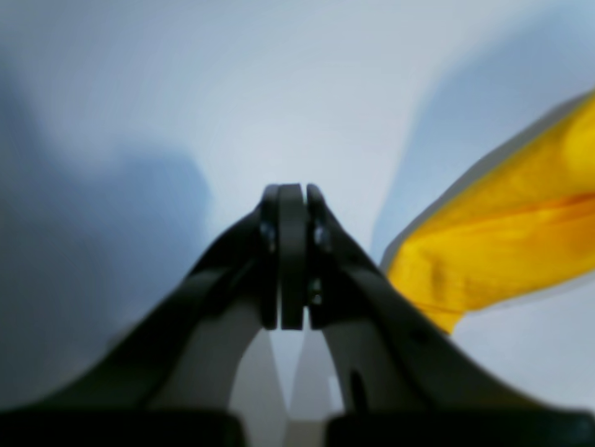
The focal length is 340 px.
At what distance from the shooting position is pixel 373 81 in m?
0.180

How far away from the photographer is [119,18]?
0.704 ft

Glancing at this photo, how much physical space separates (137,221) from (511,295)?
0.613ft

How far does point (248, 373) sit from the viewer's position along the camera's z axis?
15.9cm

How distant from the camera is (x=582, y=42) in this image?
16.9cm

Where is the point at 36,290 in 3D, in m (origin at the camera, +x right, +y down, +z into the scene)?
(-0.147, 0.038, 0.184)

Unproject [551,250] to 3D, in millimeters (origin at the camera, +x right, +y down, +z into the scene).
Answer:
(105, 11, 141)

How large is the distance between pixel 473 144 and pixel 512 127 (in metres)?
0.020

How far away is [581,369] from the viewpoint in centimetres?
14.1

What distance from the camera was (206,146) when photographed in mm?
186

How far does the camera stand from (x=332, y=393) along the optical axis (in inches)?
6.00

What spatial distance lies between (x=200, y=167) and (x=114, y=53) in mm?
101

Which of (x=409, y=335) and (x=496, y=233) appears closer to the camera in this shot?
(x=409, y=335)

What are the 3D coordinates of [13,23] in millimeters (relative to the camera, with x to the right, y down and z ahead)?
(-199, -140, 228)

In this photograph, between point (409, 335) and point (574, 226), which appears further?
point (574, 226)

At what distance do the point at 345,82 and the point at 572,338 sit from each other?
0.520ft

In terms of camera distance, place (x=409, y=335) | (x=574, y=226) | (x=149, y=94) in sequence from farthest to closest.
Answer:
(x=149, y=94), (x=574, y=226), (x=409, y=335)

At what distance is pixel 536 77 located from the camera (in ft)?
0.554

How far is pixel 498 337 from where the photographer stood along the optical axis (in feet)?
0.486

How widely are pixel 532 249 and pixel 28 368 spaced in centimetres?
25.6

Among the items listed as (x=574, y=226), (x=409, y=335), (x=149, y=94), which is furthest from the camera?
(x=149, y=94)

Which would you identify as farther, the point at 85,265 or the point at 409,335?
the point at 85,265

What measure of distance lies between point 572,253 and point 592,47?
0.108 metres
